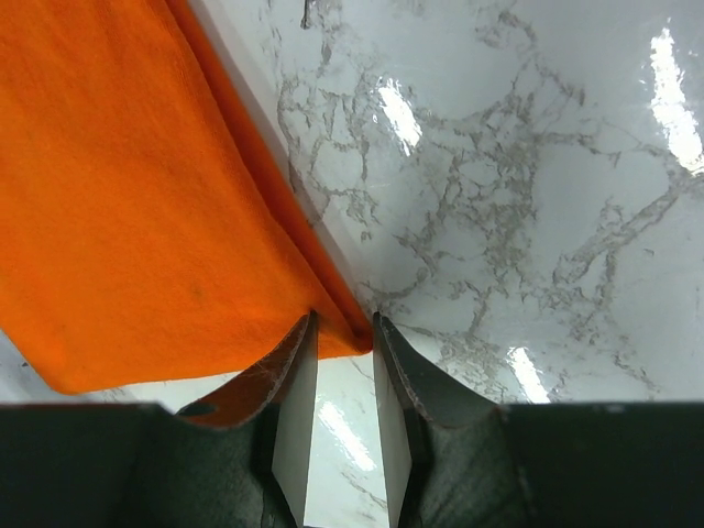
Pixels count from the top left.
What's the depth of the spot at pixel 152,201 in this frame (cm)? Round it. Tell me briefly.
Its depth is about 14 cm.
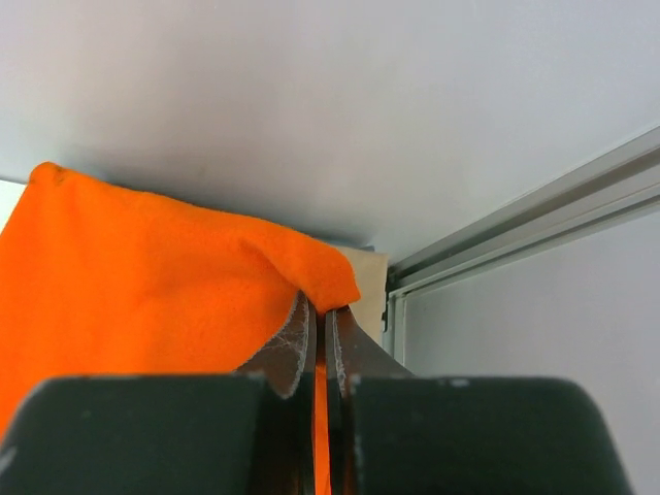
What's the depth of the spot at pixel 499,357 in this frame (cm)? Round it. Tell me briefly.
Its depth is about 29 cm.
